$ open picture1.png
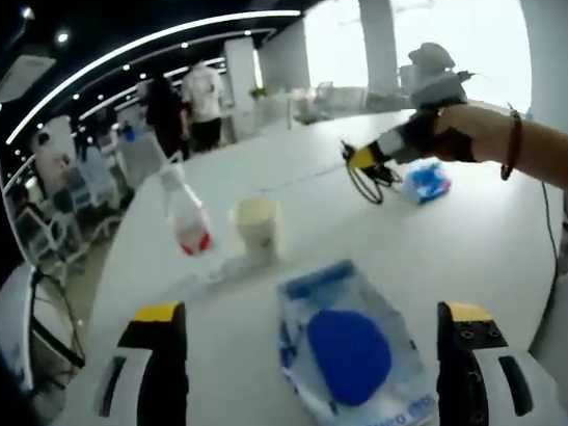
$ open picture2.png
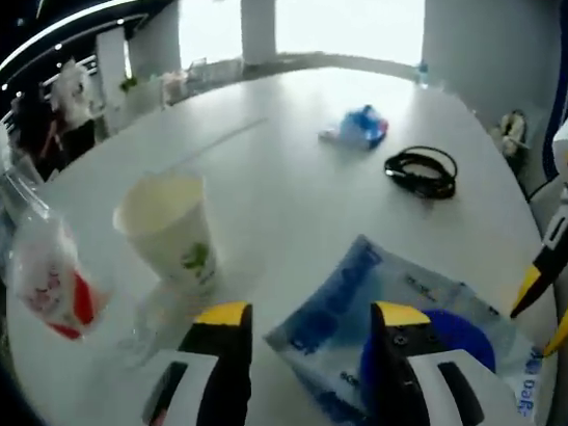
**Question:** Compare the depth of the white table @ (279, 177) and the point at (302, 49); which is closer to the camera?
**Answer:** That's the white table @ (279, 177).

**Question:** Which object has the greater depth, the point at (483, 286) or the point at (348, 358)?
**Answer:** The point at (483, 286) is deeper.

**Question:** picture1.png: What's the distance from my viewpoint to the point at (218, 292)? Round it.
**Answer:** About 29 cm.

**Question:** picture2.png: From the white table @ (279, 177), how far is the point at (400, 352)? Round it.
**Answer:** Close to 24 cm.

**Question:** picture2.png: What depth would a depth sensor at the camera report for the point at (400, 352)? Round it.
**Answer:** About 6 cm.

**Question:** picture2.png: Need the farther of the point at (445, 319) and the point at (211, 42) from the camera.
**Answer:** The farther one is the point at (211, 42).

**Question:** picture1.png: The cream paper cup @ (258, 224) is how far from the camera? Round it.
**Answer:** Somewhere near 28 cm.

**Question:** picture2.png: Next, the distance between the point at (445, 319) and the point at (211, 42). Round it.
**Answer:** Best guess: 384 cm.

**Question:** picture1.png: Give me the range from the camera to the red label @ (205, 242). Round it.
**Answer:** Estimated at 27 cm.

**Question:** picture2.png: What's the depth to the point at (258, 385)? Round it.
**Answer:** I'd say 10 cm.

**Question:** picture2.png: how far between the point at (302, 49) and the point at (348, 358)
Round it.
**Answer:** Somewhere around 268 cm.

